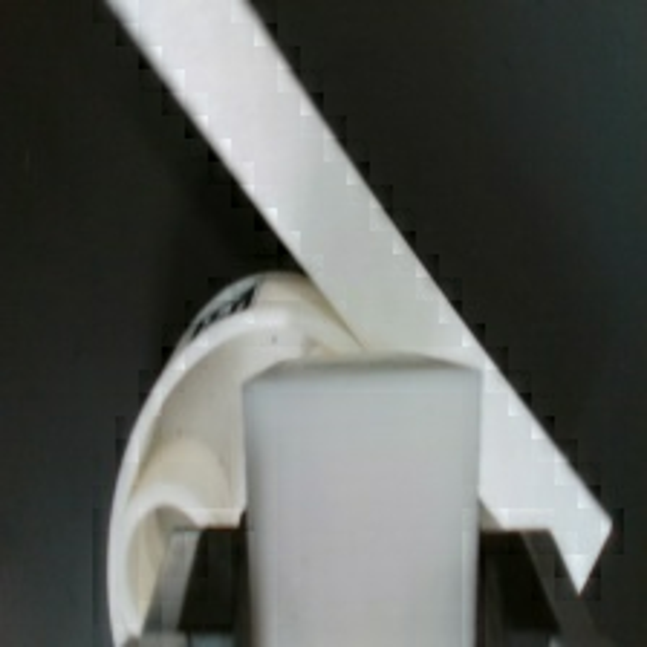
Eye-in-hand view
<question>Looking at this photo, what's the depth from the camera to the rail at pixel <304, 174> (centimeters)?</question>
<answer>12.1 centimeters</answer>
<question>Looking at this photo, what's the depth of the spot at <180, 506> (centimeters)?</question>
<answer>13.9 centimeters</answer>
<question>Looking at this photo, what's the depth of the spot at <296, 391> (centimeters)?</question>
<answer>7.3 centimeters</answer>
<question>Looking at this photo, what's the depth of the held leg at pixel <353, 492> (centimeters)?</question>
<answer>7.4 centimeters</answer>
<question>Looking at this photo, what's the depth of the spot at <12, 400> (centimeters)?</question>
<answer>15.7 centimeters</answer>
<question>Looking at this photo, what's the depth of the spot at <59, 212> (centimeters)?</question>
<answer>14.9 centimeters</answer>
